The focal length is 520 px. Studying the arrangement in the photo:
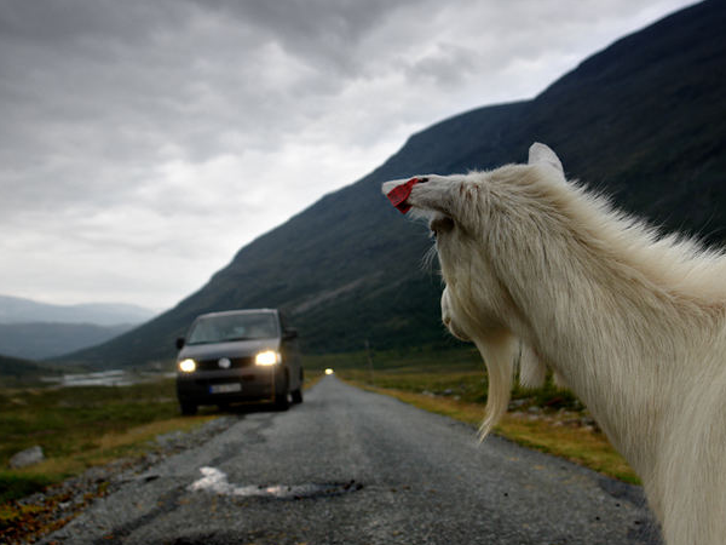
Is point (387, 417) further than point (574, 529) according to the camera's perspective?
Yes

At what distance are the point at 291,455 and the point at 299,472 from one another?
49.6 inches

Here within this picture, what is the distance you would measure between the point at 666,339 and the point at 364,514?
378cm

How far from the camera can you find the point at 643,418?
1796 millimetres

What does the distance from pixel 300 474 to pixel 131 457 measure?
162 inches

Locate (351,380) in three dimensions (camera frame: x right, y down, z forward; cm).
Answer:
(-116, 1189, 5742)

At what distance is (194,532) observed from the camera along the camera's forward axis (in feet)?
14.9

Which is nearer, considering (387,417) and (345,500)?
(345,500)

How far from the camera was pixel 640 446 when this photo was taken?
5.91ft

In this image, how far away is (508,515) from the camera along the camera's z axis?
4591 mm

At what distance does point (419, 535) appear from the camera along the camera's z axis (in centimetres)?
418

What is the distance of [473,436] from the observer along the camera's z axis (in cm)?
961

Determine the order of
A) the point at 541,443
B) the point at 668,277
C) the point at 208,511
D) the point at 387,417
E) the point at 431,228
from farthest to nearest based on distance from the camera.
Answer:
the point at 387,417 > the point at 541,443 > the point at 208,511 > the point at 431,228 > the point at 668,277

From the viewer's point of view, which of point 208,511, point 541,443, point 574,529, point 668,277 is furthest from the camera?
point 541,443

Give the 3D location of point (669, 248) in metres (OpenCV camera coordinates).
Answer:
(1.23, -0.09, 2.01)

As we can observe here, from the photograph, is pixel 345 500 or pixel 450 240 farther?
pixel 345 500

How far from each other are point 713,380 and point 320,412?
551 inches

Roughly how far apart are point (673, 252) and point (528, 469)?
5347mm

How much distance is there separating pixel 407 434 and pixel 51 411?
2793cm

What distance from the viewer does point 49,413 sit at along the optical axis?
28.8 m

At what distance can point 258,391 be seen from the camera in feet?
46.5

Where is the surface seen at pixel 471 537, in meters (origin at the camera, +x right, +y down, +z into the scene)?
(0.86, 2.08, 4.08)

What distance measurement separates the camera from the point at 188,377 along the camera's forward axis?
14295 mm
